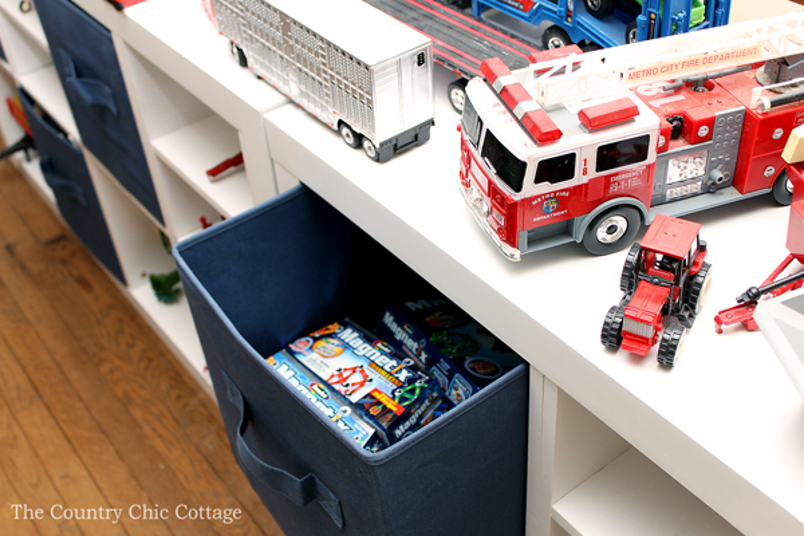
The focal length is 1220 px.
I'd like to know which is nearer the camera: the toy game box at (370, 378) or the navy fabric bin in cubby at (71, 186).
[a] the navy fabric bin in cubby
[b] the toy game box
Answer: [b] the toy game box
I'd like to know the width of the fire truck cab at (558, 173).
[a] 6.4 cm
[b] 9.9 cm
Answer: [b] 9.9 cm
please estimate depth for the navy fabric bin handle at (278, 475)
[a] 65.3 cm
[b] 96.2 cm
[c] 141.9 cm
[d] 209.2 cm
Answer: [b] 96.2 cm
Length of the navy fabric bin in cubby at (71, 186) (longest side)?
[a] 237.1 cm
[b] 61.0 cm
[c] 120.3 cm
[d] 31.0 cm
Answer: [d] 31.0 cm
